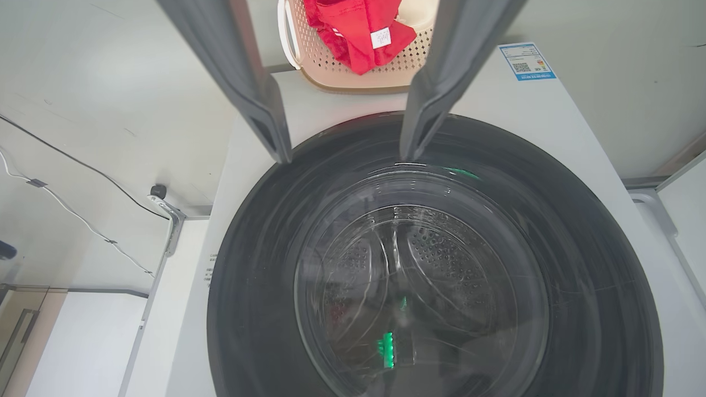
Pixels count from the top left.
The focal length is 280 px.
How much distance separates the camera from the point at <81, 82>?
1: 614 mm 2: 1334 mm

1: 614 mm

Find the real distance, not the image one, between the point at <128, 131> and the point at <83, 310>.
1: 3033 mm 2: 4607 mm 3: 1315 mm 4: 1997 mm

1: 3033 mm

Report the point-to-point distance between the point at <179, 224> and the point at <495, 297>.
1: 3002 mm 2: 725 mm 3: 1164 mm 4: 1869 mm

3: 1164 mm

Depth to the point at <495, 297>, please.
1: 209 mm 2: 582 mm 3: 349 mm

3: 349 mm

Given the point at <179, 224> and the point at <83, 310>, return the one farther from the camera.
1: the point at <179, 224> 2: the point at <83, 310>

2: the point at <83, 310>

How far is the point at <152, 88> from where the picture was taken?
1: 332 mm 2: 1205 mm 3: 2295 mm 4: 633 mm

4: 633 mm

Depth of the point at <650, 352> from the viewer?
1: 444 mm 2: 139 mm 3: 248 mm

3: 248 mm

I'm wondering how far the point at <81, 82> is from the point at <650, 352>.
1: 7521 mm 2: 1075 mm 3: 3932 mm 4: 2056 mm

2: 1075 mm

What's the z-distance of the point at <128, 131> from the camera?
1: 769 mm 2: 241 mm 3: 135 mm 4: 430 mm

1: 769 mm

